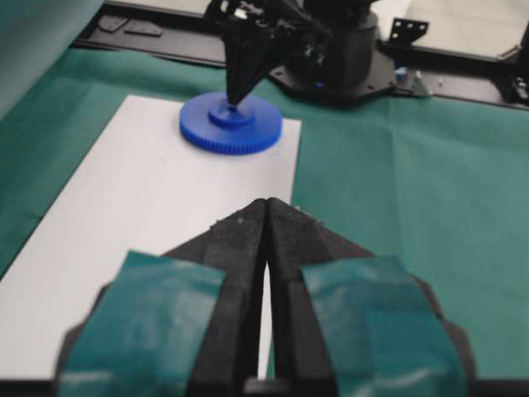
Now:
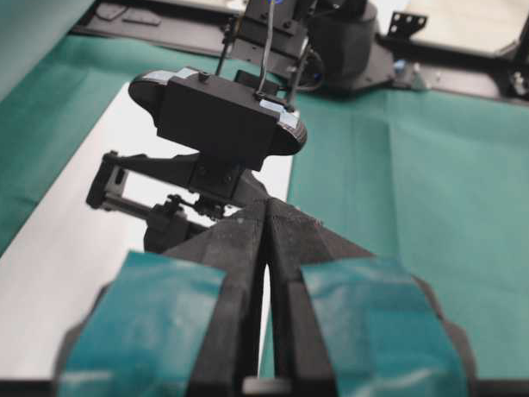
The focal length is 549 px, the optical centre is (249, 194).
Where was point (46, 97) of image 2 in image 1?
[50, 110]
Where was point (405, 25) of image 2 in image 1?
[406, 32]
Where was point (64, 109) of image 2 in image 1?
[67, 122]
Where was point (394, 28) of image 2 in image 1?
[395, 35]
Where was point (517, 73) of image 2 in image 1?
[519, 78]
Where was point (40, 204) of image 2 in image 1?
[44, 218]
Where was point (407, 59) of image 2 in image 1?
[408, 66]
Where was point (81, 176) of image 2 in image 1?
[84, 189]
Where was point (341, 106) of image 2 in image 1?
[343, 114]
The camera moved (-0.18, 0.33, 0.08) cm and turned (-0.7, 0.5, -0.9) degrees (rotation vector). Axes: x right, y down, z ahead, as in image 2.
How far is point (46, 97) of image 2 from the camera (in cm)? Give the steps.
In image 1: (50, 110)
Lens distortion: small
Without the rotation = (50, 110) rotated by (0.7, -0.5, 0.9) degrees = (46, 100)
Parallax in y = 100 − 97 = 3 px, too small to triangulate
Depth ≈ 63.9 cm
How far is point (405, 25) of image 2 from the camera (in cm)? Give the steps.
In image 1: (406, 32)
Lens distortion: small
Without the rotation = (406, 32) rotated by (0.7, -0.5, 0.9) degrees = (404, 28)
Parallax in y = 28 − 25 = 3 px, too small to triangulate
Depth ≈ 88.3 cm
